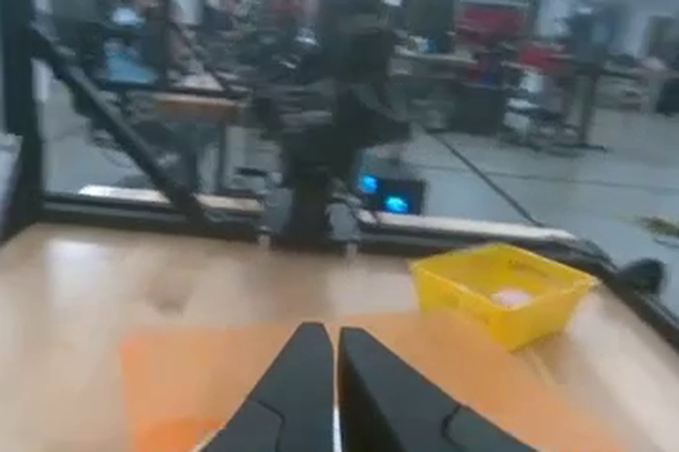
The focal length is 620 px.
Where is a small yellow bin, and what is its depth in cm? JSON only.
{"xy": [495, 281], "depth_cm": 64.7}
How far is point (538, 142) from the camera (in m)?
4.761
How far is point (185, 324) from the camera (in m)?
0.551
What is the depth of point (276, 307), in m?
0.601
